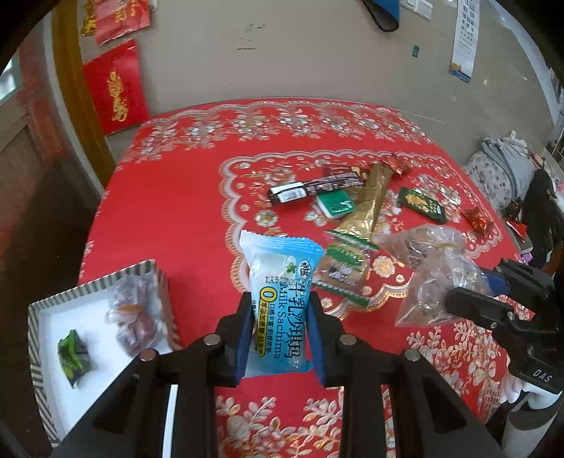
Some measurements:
**Question:** What's the distance from my viewpoint to the bag seen at (434, 278)? Answer in inches. A rough figure will do.
**Answer:** 4 inches.

**Question:** Give me the depth of the dark green packet seen at (423, 204). Answer in inches. A rough figure will do.
**Answer:** 12 inches.

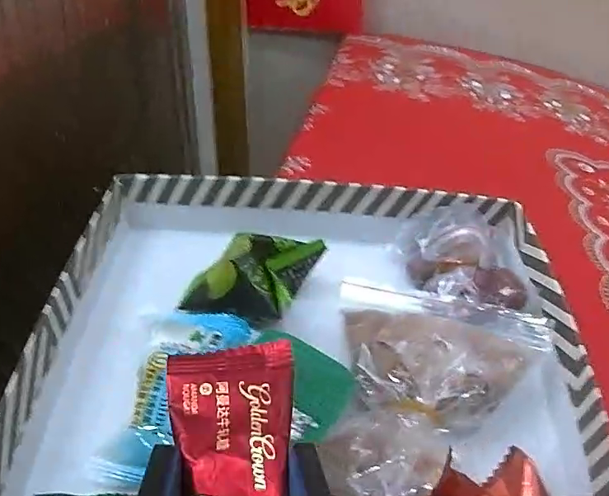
**Question:** What's the distance from my viewpoint to point (494, 77)? Answer in inches. A rough figure will do.
**Answer:** 23 inches.

**Question:** Give me the depth of the striped box seen at (41, 340). Answer in inches. A rough figure will do.
**Answer:** 7 inches.

